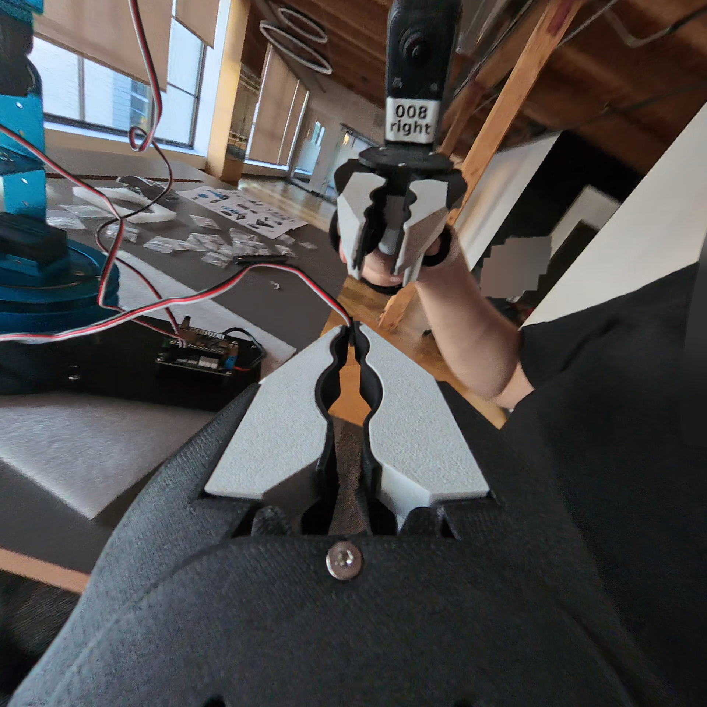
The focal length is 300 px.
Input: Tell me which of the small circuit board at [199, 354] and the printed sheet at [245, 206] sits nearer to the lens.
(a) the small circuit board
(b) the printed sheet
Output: (a) the small circuit board
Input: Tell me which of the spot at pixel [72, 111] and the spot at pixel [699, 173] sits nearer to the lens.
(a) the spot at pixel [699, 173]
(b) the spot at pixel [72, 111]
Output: (a) the spot at pixel [699, 173]
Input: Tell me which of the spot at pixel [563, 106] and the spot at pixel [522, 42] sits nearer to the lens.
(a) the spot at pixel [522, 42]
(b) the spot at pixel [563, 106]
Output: (a) the spot at pixel [522, 42]
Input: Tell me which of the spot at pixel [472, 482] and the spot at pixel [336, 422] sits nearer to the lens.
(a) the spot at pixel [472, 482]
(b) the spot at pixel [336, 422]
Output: (a) the spot at pixel [472, 482]
